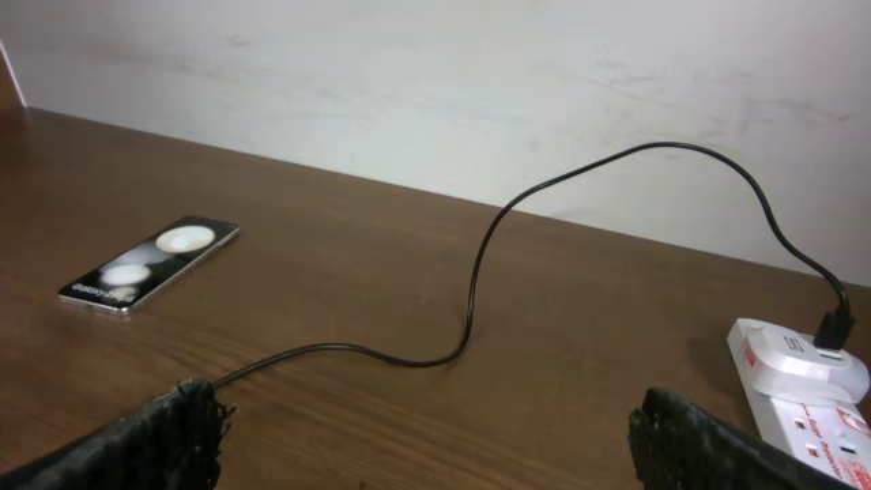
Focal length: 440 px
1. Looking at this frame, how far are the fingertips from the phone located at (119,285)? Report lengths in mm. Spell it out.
four hundred seven millimetres
